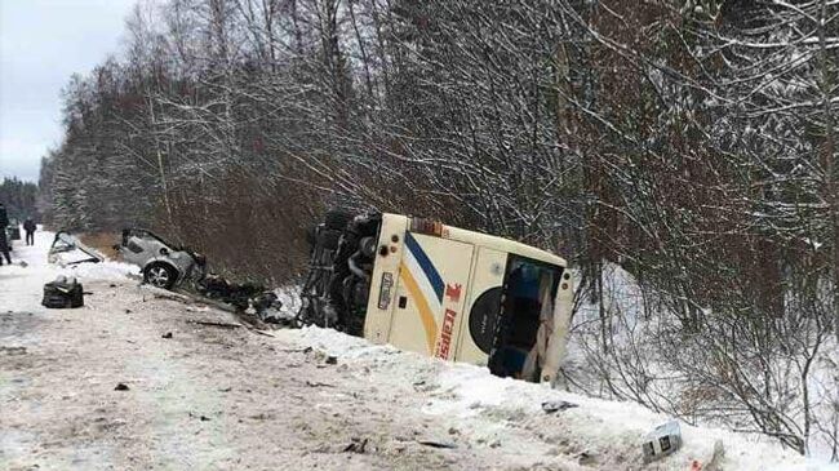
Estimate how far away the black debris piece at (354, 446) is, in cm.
538.7
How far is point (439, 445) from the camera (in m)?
5.633
